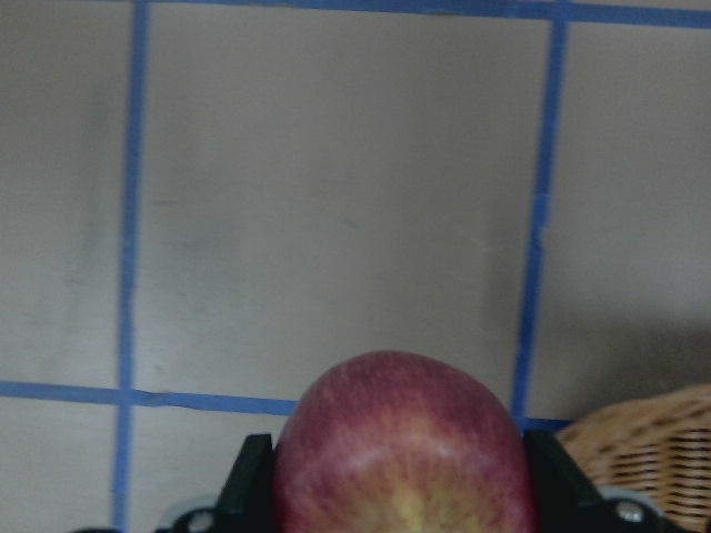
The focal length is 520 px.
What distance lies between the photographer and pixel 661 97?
0.290 meters

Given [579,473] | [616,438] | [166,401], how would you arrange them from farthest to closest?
[166,401] → [616,438] → [579,473]

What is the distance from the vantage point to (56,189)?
304 mm

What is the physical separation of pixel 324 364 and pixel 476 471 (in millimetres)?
194

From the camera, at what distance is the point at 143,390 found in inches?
12.38

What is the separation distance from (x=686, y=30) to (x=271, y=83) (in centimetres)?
23.4

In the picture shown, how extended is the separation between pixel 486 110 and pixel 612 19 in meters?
0.085

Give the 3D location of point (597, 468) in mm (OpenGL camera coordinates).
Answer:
(137, -115, -295)

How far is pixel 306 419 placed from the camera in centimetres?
14.7

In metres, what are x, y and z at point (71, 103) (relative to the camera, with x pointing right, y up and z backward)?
(-0.166, 0.095, -0.299)

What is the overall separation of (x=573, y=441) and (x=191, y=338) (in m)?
0.219

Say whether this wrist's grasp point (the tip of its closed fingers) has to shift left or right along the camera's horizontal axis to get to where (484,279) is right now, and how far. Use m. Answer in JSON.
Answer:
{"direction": "right", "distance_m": 0.063}

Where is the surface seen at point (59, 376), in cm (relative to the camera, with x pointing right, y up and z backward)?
(-18.3, -6.8, -31.5)

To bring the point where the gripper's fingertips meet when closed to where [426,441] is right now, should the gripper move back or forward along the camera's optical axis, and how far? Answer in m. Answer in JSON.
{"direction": "back", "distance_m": 0.028}

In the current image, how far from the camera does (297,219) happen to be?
302mm

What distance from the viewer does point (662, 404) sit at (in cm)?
23.3

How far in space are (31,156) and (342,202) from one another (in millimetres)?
185

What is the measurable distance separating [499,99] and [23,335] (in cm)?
31.5

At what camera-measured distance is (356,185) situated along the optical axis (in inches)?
11.79

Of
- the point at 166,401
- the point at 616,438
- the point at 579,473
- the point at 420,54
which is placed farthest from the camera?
the point at 166,401

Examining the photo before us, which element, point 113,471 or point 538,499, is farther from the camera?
point 113,471

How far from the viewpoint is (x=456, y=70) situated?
0.957 feet

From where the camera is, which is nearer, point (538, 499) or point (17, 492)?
point (538, 499)

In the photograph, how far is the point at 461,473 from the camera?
13.0 cm

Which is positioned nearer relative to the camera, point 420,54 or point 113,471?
point 420,54

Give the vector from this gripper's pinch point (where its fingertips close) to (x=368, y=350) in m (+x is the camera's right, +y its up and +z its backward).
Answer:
(-0.006, 0.008, -0.148)

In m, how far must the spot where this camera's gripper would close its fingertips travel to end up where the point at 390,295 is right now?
0.151
